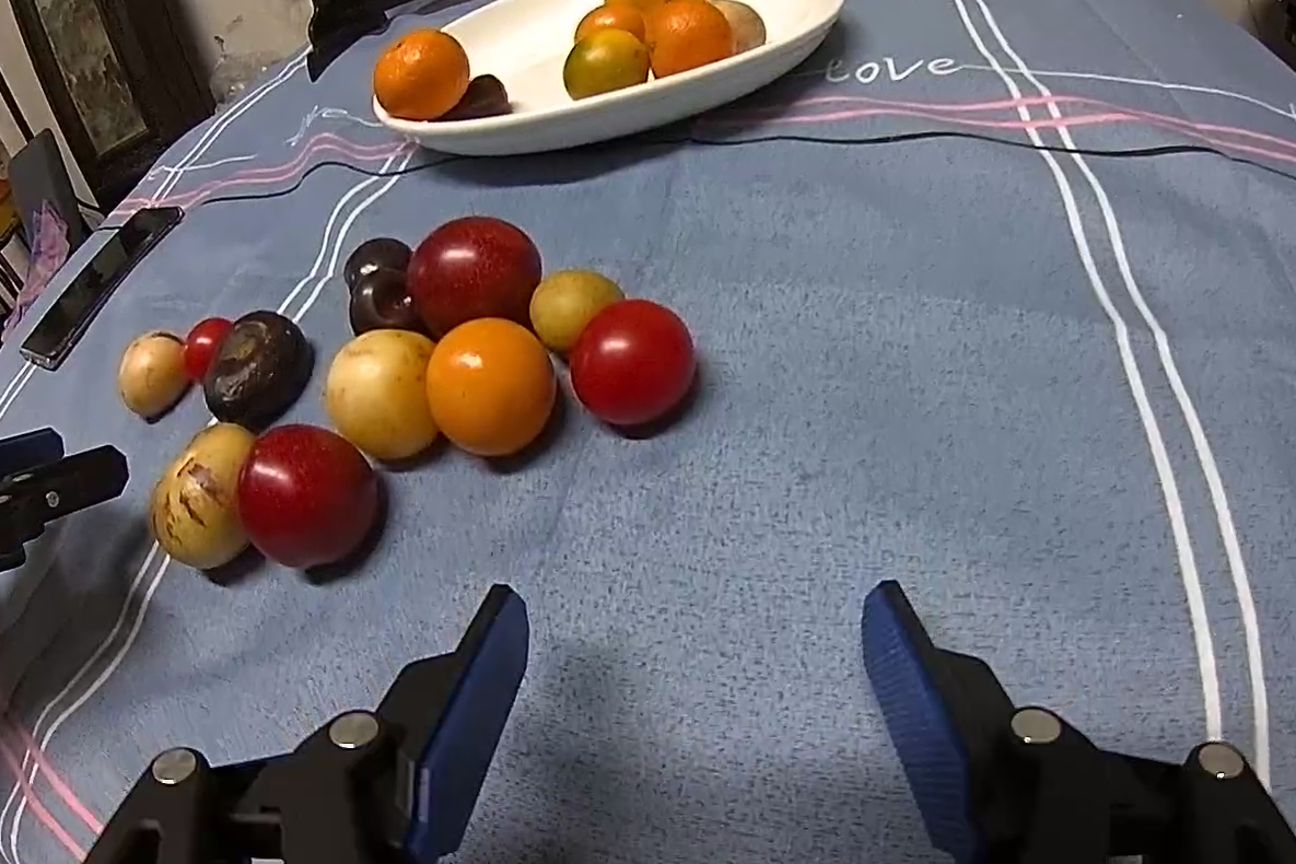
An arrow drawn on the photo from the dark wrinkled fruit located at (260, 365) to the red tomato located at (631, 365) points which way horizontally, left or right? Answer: right
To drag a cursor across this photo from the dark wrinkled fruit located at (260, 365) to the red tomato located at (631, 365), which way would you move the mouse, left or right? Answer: right
